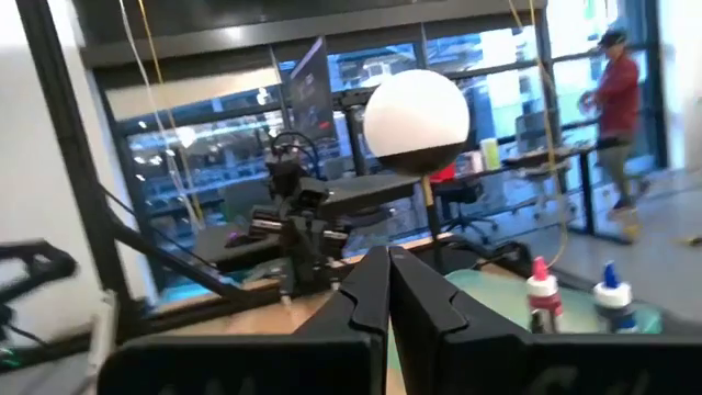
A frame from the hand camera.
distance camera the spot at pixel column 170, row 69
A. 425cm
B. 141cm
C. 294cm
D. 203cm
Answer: C.
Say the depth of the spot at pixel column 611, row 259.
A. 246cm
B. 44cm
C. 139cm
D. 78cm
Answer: A.
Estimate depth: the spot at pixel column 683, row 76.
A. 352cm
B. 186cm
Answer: A.
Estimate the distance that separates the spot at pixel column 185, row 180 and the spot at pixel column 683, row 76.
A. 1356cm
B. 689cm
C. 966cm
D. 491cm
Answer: D.
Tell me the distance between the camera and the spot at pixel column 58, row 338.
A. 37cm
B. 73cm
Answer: B.
